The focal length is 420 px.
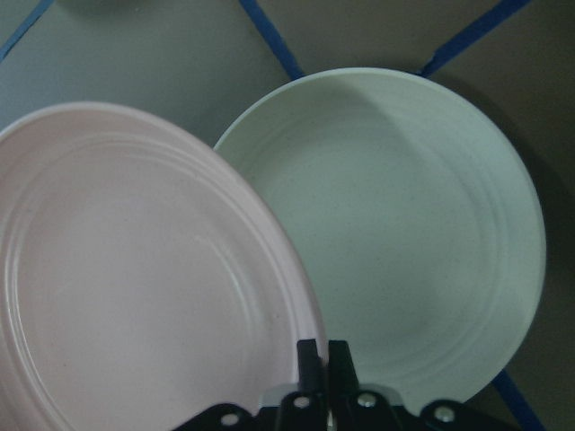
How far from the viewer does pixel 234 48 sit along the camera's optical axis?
0.283 m

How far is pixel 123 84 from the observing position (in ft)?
1.034

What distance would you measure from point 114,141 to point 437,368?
0.204 metres

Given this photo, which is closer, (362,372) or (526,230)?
(526,230)

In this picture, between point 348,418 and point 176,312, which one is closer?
point 348,418

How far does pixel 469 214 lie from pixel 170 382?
0.575 ft

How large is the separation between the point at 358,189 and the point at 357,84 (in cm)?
6.0

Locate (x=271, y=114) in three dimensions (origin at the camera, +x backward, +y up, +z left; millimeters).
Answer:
(-249, 61, 11)

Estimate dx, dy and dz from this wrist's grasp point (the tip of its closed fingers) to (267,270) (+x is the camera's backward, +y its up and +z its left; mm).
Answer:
(-10, 36, 22)

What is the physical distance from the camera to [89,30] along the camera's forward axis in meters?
0.325

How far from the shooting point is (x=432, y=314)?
0.776 feet

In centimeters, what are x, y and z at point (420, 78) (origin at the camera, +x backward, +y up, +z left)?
(-21.4, 7.1, -6.7)

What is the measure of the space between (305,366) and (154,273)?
0.087 metres

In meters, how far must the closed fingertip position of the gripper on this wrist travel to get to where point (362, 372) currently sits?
0.101

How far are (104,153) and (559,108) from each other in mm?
229

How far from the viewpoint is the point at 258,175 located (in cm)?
26.6

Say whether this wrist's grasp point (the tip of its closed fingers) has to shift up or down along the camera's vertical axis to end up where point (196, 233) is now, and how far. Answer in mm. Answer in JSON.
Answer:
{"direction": "up", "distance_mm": 50}

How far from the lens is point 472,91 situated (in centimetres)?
23.4

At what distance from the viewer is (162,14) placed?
30.2 cm

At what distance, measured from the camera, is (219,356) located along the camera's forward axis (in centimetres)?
18.6

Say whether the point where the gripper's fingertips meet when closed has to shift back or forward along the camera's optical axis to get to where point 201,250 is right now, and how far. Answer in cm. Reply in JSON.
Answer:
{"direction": "forward", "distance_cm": 2.0}

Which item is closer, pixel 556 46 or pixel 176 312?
pixel 176 312

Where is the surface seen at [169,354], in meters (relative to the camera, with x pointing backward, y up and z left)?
(-0.193, -0.063, 0.056)

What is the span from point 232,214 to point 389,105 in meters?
0.116

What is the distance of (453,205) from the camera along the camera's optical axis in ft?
0.756

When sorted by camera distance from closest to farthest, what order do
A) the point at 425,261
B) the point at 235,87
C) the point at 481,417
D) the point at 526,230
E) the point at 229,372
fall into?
1. the point at 481,417
2. the point at 229,372
3. the point at 526,230
4. the point at 425,261
5. the point at 235,87

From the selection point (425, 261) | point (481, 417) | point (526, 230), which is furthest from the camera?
point (425, 261)
